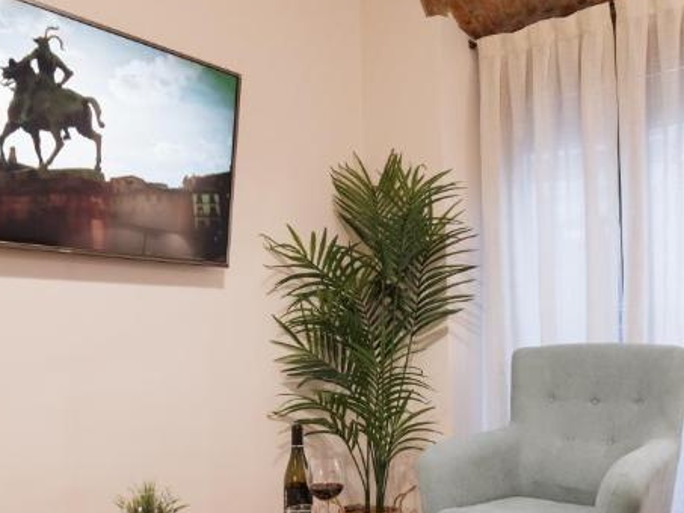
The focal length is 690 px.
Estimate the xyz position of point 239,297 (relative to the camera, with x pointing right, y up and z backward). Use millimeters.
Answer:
(-444, -190, -3003)

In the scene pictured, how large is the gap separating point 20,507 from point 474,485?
154cm

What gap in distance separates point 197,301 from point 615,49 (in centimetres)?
218

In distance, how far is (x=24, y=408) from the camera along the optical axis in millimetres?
2257

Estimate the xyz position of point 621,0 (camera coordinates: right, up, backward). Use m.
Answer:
(1.24, 1.11, -3.19)

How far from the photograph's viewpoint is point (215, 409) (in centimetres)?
283

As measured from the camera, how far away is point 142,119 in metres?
2.63

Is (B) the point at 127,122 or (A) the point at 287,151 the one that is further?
(A) the point at 287,151

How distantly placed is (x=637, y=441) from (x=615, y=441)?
0.27ft

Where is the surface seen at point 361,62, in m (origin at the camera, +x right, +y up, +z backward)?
(0.11, 1.02, -3.83)

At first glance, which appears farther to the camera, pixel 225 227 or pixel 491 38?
pixel 491 38

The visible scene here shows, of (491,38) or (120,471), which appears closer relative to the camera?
(120,471)

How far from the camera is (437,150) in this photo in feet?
11.3

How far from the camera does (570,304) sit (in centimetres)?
318

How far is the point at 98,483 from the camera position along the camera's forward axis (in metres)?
2.40

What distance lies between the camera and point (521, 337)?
130 inches

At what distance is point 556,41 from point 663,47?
0.49 m

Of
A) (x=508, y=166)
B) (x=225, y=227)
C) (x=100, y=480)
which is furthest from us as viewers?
(x=508, y=166)

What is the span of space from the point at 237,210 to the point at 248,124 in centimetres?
41

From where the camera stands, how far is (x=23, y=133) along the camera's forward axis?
2304mm

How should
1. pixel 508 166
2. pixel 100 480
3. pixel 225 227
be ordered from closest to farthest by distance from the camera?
pixel 100 480
pixel 225 227
pixel 508 166

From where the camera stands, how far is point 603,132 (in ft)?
10.4

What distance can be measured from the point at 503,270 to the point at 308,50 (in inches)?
56.8
